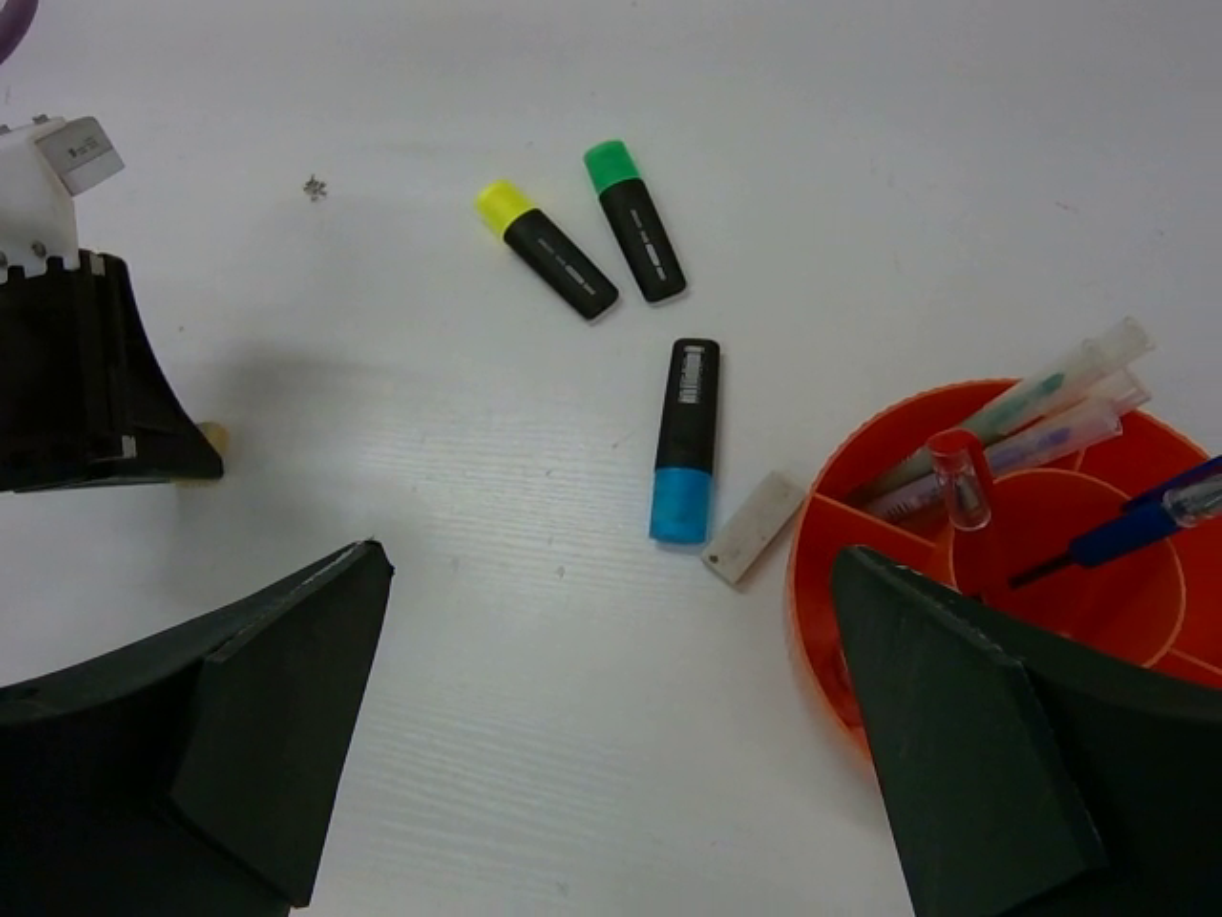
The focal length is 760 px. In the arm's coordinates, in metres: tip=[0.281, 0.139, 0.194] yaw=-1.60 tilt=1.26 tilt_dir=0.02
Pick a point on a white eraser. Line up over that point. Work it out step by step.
White eraser: at (774, 501)
Spot straight below the gripper: (678, 679)
Offset right in the picture ~ 0.047 m
Offset up in the picture ~ 0.076 m
Picture right, in the arm's axes = (cos(yaw), sin(yaw)) = (cos(-1.60), sin(-1.60)) = (-0.029, -1.000)
Picture up, in the arm's axes = (-sin(yaw), cos(yaw)) = (1.000, -0.029)
Move = offset right * picture right + offset up * picture up = 0.047 * (-0.029, -1.000) + 0.076 * (1.000, -0.029) = (0.075, -0.049) m
Goal = tip + move = (0.281, 0.139) + (0.075, -0.049) = (0.356, 0.090) m
Distance to move = sqrt(0.075**2 + (-0.049)**2) = 0.090 m
Lined up before moving (within 0.02 m)? 0.090 >= 0.02, so no
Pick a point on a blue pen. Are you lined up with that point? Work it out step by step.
Blue pen: at (1186, 501)
Spot straight below the gripper: (678, 679)
Offset right in the picture ~ 0.143 m
Offset up in the picture ~ 0.027 m
Picture right, in the arm's axes = (cos(yaw), sin(yaw)) = (cos(-1.60), sin(-1.60)) = (-0.029, -1.000)
Picture up, in the arm's axes = (-sin(yaw), cos(yaw)) = (1.000, -0.029)
Move = offset right * picture right + offset up * picture up = 0.143 * (-0.029, -1.000) + 0.027 * (1.000, -0.029) = (0.023, -0.144) m
Goal = tip + move = (0.281, 0.139) + (0.023, -0.144) = (0.304, -0.005) m
Distance to move = sqrt(0.023**2 + (-0.144)**2) = 0.146 m
Lined up (within 0.02 m)? 0.146 >= 0.02, so no
